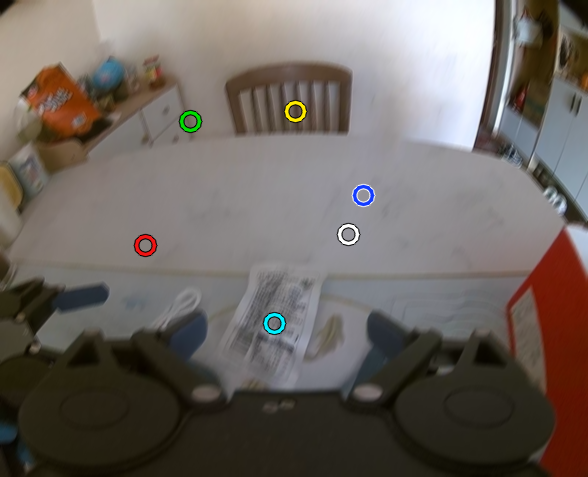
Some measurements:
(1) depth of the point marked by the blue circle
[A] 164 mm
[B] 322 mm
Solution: [B]
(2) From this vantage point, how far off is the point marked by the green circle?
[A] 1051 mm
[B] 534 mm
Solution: [A]
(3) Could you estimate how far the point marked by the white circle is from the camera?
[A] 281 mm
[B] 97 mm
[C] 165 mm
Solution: [A]
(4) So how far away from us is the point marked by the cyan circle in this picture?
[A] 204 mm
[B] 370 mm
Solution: [A]
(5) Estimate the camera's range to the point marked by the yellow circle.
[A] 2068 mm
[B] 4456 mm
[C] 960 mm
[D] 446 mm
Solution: [C]
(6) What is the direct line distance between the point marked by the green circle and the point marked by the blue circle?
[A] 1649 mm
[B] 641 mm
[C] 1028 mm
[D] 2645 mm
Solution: [C]
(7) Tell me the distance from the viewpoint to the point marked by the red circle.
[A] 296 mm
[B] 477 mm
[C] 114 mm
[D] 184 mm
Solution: [A]
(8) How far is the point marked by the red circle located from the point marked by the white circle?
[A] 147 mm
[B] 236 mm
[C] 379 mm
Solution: [B]
